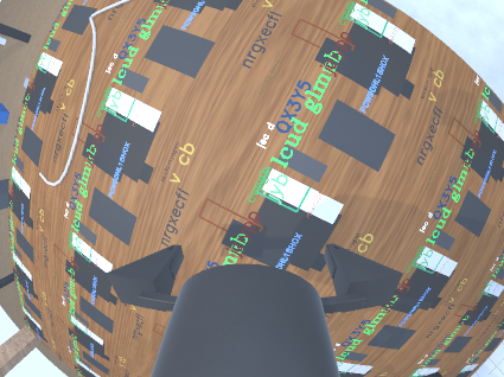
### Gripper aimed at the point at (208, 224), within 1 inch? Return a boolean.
False

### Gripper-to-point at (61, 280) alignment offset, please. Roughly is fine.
Left 12 inches / down 5 inches

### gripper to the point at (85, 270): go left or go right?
Left

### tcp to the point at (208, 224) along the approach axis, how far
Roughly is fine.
2 inches

